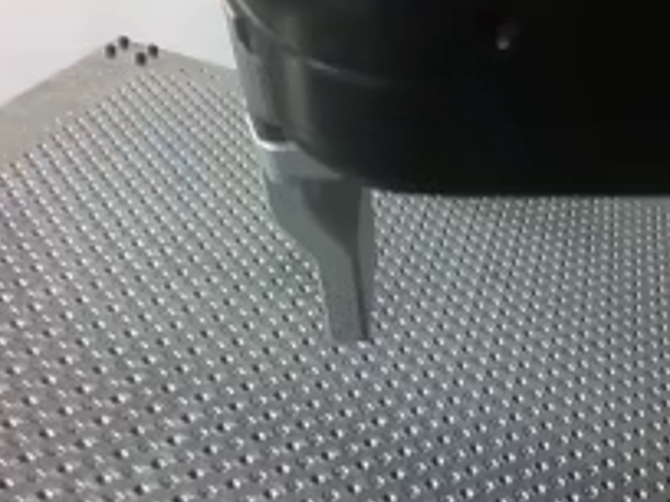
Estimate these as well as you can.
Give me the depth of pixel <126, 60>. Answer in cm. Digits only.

101.0

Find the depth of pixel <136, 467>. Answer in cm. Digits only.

53.0

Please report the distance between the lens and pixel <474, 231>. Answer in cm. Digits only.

81.7

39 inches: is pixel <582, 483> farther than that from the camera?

no

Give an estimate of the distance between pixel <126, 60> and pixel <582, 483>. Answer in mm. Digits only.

647

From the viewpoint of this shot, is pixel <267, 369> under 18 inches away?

no

